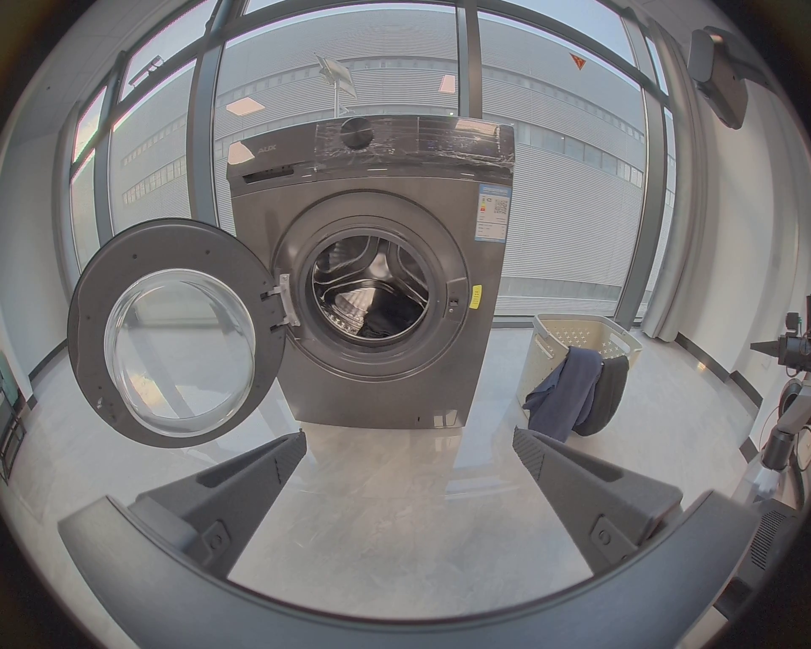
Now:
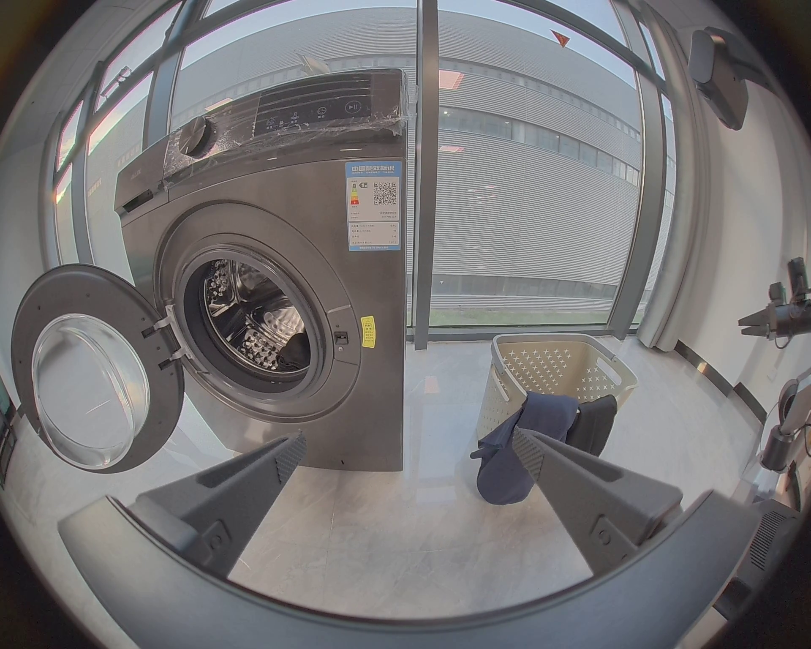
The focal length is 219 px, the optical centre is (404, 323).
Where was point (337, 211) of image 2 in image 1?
[471, 214]
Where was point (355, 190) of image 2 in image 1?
[484, 202]
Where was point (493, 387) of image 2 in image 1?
[536, 352]
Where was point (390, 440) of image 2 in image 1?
[465, 393]
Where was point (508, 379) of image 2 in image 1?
[552, 340]
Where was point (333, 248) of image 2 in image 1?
[463, 237]
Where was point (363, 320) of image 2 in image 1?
[474, 287]
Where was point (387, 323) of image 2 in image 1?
[489, 292]
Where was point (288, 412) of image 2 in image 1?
[383, 371]
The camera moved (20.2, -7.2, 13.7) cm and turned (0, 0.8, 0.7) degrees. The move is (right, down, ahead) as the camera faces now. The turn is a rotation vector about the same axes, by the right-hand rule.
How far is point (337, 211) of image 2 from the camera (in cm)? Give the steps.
Same point in image 1: (471, 214)
Lens distortion: too large to triangulate
Depth by eye ≈ 24.8 cm
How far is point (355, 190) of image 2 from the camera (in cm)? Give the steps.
Same point in image 1: (484, 202)
Lens distortion: too large to triangulate
Depth by eye ≈ 23.7 cm
